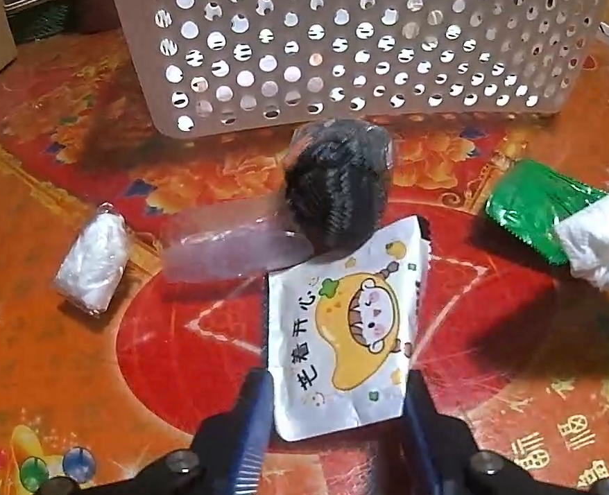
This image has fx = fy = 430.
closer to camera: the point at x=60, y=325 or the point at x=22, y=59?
the point at x=60, y=325
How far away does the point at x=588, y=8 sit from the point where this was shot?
0.178 meters
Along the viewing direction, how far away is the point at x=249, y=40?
0.182 meters
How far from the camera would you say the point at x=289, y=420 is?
0.123 meters
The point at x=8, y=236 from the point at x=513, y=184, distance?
0.262 meters
